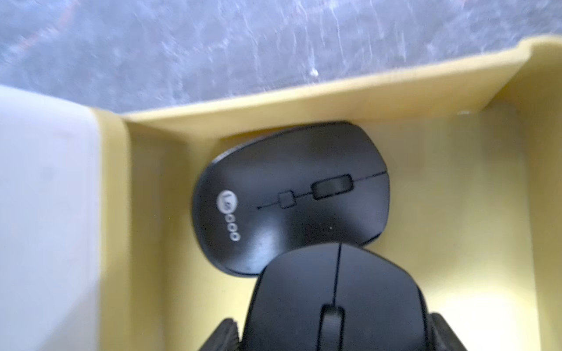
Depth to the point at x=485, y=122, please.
119 mm
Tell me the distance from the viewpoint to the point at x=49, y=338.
96 mm
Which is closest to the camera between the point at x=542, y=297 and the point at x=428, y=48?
the point at x=542, y=297
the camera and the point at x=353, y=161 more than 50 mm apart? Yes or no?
yes
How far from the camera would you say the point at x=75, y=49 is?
247 mm
